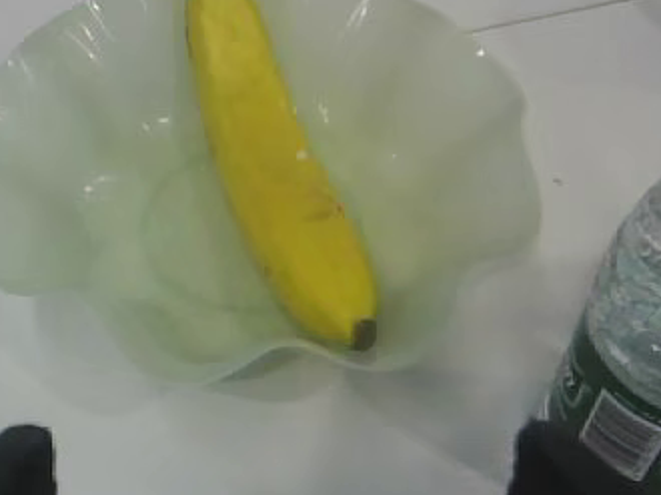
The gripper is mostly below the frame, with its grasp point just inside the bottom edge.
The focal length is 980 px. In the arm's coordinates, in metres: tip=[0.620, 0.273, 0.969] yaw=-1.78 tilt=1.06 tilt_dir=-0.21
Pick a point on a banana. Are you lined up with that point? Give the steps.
Banana: pixel (275, 177)
Where the gripper would land if it went straight down: below the picture
Error right in the picture ~ -0.001 m
Error up in the picture ~ 0.206 m
Picture right, in the arm's axes = (cos(yaw), sin(yaw)) = (cos(-1.78), sin(-1.78)) = (-0.208, -0.978)
Picture up, in the arm's axes = (-sin(yaw), cos(yaw)) = (0.978, -0.208)
Move = error right * picture right + error up * picture up = -0.001 * (-0.208, -0.978) + 0.206 * (0.978, -0.208) = (0.202, -0.042) m
New position = tip + move = (0.620, 0.273) + (0.202, -0.042) = (0.822, 0.231) m
Length of the move = sqrt(0.202**2 + (-0.042)**2) = 0.206 m
Lined up (within 0.02 m)? 0.206 >= 0.02, so no
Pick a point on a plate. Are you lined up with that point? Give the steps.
Plate: pixel (47, 147)
Where the gripper would land if it went straight down: below the picture
Error right in the picture ~ -0.093 m
Error up in the picture ~ 0.227 m
Picture right, in the arm's axes = (cos(yaw), sin(yaw)) = (cos(-1.78), sin(-1.78)) = (-0.208, -0.978)
Picture up, in the arm's axes = (-sin(yaw), cos(yaw)) = (0.978, -0.208)
Move = error right * picture right + error up * picture up = -0.093 * (-0.208, -0.978) + 0.227 * (0.978, -0.208) = (0.241, 0.044) m
New position = tip + move = (0.620, 0.273) + (0.241, 0.044) = (0.861, 0.317) m
Length of the move = sqrt(0.241**2 + 0.044**2) = 0.245 m
Lined up (within 0.02 m)? 0.245 >= 0.02, so no
